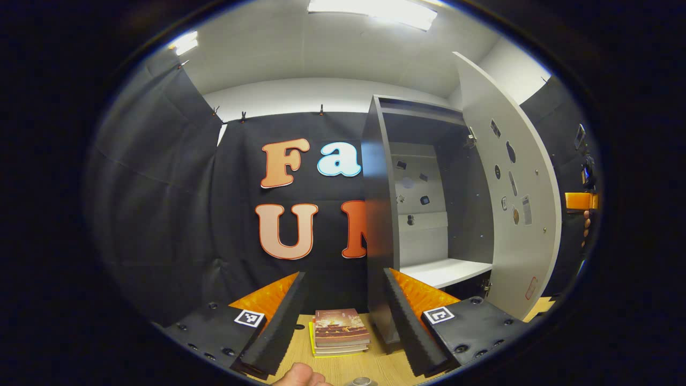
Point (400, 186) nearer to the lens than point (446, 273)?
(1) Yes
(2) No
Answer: 2
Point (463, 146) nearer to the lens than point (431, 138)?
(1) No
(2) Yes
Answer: 2
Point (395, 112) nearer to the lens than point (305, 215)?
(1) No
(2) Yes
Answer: 2
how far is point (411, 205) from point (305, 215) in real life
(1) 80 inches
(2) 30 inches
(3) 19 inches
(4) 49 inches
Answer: 3
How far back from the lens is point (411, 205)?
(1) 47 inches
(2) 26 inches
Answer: 2
